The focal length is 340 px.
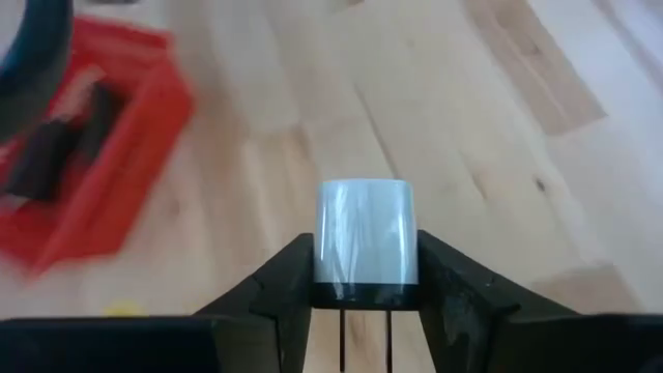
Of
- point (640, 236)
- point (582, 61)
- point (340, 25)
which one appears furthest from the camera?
point (340, 25)

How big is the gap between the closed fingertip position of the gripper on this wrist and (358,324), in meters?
0.089

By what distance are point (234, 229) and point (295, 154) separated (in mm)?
61

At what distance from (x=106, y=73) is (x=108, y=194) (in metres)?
0.120

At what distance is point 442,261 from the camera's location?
0.266ft

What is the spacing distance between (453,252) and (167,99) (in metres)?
0.194

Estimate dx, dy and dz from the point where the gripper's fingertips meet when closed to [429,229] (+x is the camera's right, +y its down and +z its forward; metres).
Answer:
(0.044, 0.003, 0.080)

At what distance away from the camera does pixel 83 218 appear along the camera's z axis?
0.175m

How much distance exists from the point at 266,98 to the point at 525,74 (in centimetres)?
16.9

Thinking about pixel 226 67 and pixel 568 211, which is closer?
pixel 568 211

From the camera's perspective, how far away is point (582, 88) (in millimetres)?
200

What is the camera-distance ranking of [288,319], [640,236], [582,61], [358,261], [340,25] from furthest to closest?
[340,25] > [582,61] > [640,236] > [358,261] > [288,319]

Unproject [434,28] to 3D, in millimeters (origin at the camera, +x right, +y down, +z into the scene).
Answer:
(69, -111, 229)

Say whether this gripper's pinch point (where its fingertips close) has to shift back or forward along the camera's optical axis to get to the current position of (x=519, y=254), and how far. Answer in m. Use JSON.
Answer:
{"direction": "forward", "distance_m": 0.068}

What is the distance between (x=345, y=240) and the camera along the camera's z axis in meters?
0.090

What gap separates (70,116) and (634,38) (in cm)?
37.6

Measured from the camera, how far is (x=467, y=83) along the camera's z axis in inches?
8.38

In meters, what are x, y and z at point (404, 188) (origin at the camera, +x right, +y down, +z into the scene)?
(0.020, 0.000, 0.095)

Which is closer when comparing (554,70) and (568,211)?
(568,211)

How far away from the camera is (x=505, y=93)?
207 mm

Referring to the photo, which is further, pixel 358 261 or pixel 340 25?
pixel 340 25

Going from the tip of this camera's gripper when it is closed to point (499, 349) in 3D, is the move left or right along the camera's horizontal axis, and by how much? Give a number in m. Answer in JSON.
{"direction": "right", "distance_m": 0.018}

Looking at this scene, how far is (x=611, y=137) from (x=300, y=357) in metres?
0.210

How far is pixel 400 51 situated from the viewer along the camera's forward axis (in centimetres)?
22.8

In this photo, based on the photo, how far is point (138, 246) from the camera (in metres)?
0.216

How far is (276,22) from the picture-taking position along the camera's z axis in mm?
254

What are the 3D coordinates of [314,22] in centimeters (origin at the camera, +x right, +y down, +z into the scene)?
(-1.4, -12.4, 24.8)
